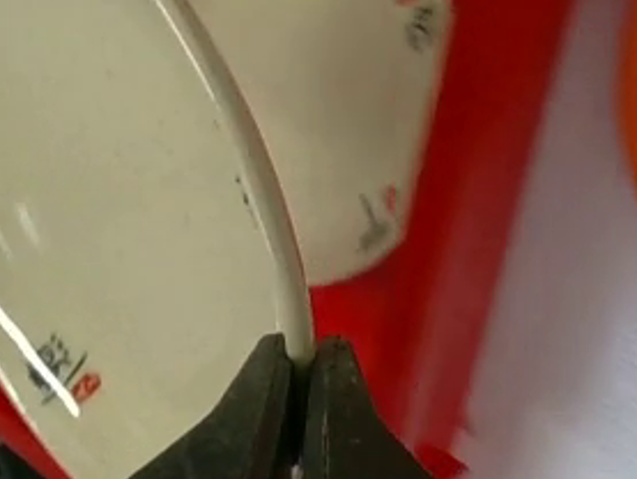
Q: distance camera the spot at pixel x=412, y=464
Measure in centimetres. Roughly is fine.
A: 9 centimetres
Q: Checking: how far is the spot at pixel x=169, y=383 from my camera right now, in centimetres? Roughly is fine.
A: 20 centimetres
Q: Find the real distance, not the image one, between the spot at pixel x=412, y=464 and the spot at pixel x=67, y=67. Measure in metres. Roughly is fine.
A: 0.12 metres
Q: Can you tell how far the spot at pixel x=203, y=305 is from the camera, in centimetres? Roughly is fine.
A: 18 centimetres
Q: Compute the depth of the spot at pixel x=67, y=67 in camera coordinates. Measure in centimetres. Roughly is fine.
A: 18 centimetres
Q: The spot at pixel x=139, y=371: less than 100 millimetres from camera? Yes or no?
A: No
